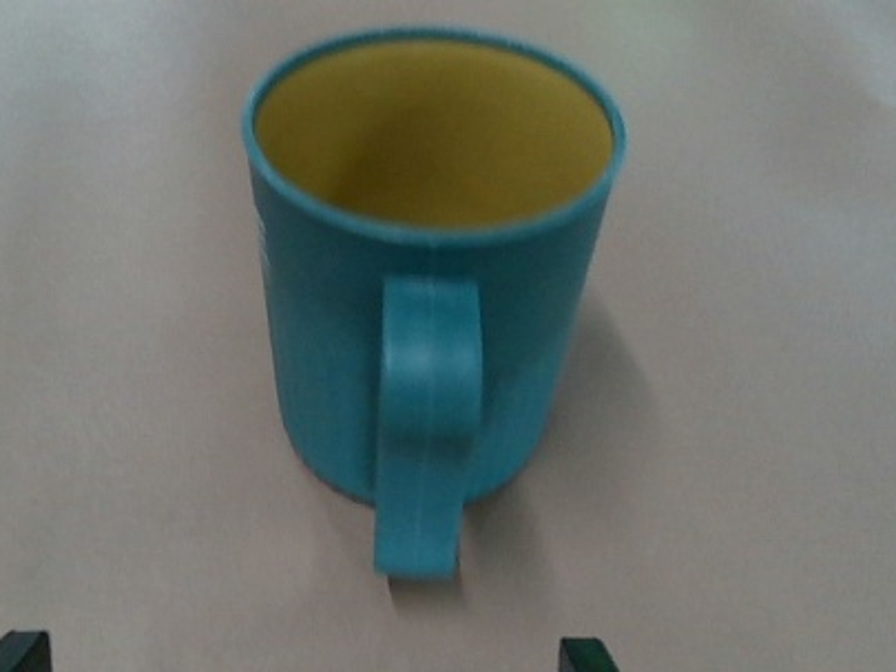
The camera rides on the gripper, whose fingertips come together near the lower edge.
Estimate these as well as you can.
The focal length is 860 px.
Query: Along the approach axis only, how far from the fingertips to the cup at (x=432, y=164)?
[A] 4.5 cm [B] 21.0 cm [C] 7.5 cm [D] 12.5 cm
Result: [C] 7.5 cm
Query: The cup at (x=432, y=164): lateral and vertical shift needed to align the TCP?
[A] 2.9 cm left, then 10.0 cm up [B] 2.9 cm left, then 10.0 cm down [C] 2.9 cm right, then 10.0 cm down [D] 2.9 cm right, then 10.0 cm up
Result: [D] 2.9 cm right, then 10.0 cm up
